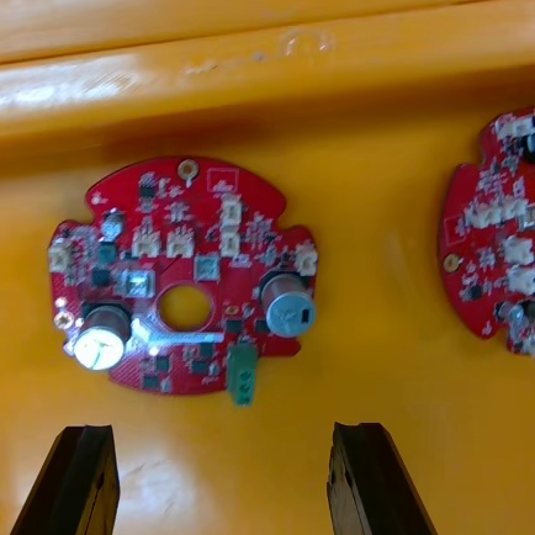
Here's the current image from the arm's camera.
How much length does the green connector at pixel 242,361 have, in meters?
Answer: About 0.021 m.
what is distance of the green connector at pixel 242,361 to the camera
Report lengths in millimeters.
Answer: Looks like 171 mm.
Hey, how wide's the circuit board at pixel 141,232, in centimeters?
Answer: 9.0 cm, roughly.
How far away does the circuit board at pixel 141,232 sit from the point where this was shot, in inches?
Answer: Depth: 6.4 in.
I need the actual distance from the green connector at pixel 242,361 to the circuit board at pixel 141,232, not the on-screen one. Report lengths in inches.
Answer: Looks like 2.3 in.
